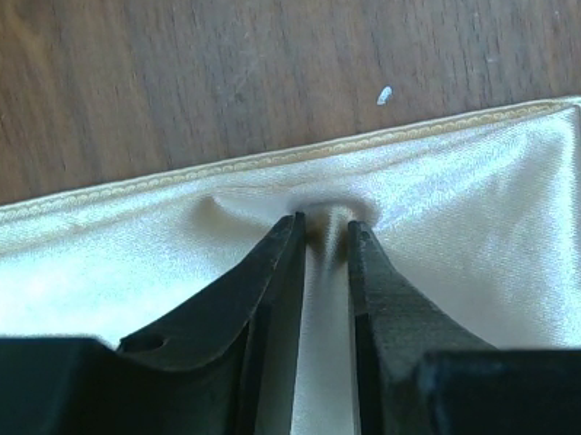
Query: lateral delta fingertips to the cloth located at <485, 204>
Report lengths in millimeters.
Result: 42 millimeters right.
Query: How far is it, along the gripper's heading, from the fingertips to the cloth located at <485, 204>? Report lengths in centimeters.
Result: 0.7 centimeters.
